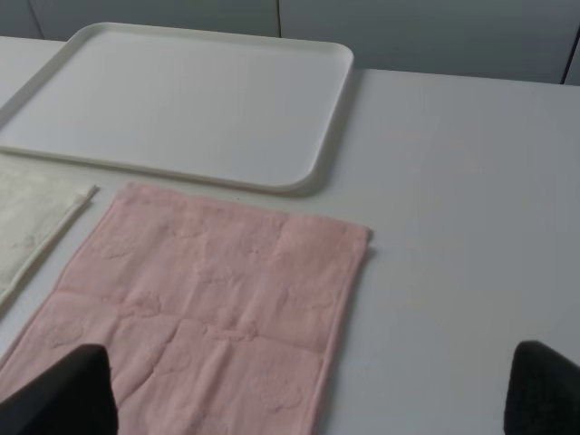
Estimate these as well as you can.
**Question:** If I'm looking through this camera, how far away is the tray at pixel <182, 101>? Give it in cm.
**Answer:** 63.1 cm from the camera.

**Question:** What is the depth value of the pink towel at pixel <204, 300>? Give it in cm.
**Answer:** Approximately 43.4 cm.

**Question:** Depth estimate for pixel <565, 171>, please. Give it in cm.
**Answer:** That's 51.2 cm.

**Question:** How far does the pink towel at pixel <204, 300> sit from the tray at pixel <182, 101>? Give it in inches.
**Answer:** The distance is about 11.2 in.

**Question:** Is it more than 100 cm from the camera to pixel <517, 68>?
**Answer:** no

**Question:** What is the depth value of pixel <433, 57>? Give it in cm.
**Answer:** Maybe 72.5 cm.

